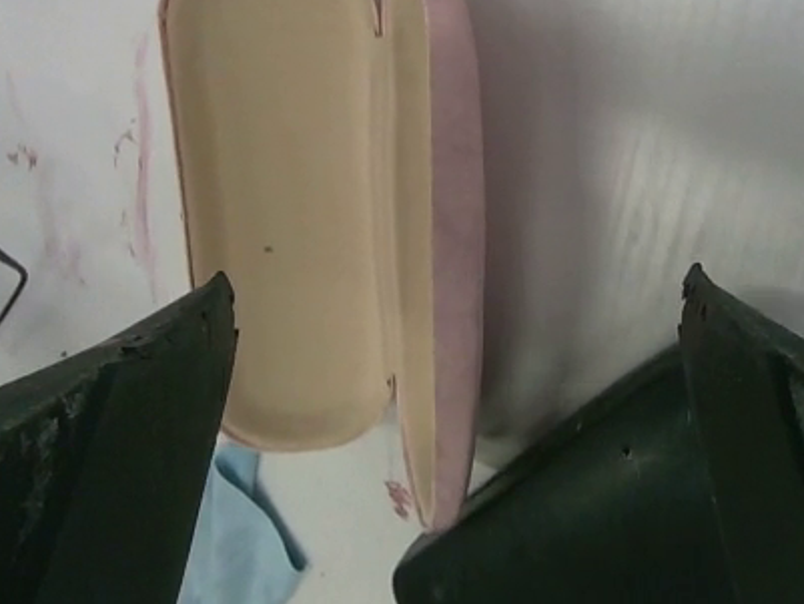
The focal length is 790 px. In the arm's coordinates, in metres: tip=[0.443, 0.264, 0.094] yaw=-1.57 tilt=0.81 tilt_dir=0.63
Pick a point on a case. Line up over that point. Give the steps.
Case: at (325, 109)
Where the gripper would land: (612, 208)
Gap right in the image: about -0.087 m
Gap up in the image: about 0.023 m
Image right, in the arm's axes = (cos(yaw), sin(yaw)) = (cos(-1.57), sin(-1.57)) = (0.001, -1.000)
Image up, in the arm's axes = (-sin(yaw), cos(yaw)) = (1.000, 0.001)
Move = gap right * image right + gap up * image up = -0.087 * (0.001, -1.000) + 0.023 * (1.000, 0.001) = (0.023, 0.087) m
Goal = tip + move = (0.443, 0.264) + (0.023, 0.087) = (0.466, 0.351) m
Length of the move = sqrt(0.023^2 + 0.087^2) = 0.090 m
Lined up before the move (within 0.02 m)? 0.090 >= 0.02, so no
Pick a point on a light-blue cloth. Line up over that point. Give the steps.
Light-blue cloth: at (245, 566)
Where the gripper would land: (612, 208)
Gap right in the image: about -0.161 m
Gap up in the image: about -0.179 m
Image right, in the arm's axes = (cos(yaw), sin(yaw)) = (cos(-1.57), sin(-1.57)) = (0.001, -1.000)
Image up, in the arm's axes = (-sin(yaw), cos(yaw)) = (1.000, 0.001)
Move = gap right * image right + gap up * image up = -0.161 * (0.001, -1.000) + (-0.179) * (1.000, 0.001) = (-0.179, 0.161) m
Goal = tip + move = (0.443, 0.264) + (-0.179, 0.161) = (0.264, 0.425) m
Length of the move = sqrt((-0.179)^2 + 0.161^2) = 0.241 m
Lined up before the move (within 0.02 m)? 0.241 >= 0.02, so no
